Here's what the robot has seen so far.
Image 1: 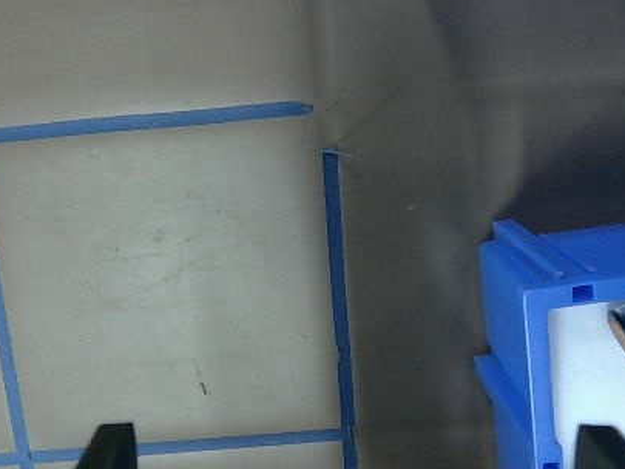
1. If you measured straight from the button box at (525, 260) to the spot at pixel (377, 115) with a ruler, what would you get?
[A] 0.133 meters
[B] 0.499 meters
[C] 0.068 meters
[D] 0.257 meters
[A] 0.133 meters
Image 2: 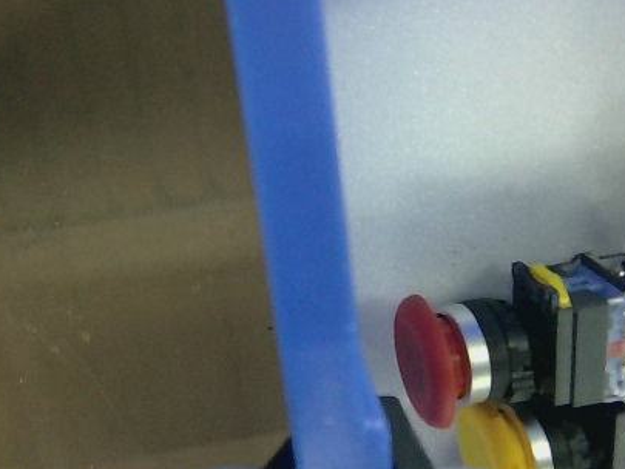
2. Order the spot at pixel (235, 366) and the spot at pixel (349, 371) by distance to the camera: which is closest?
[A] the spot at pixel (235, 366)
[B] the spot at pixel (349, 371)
[B] the spot at pixel (349, 371)
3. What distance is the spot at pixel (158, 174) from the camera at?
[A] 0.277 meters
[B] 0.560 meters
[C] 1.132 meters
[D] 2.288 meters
[A] 0.277 meters
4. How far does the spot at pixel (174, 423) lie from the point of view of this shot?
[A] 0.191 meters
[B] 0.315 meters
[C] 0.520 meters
[B] 0.315 meters
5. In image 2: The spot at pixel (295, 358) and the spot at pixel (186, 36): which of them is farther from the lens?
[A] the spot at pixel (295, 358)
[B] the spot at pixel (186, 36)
[B] the spot at pixel (186, 36)
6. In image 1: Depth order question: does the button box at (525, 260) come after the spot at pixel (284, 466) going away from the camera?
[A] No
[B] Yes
[A] No
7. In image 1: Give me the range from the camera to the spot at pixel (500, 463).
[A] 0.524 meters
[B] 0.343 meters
[A] 0.524 meters
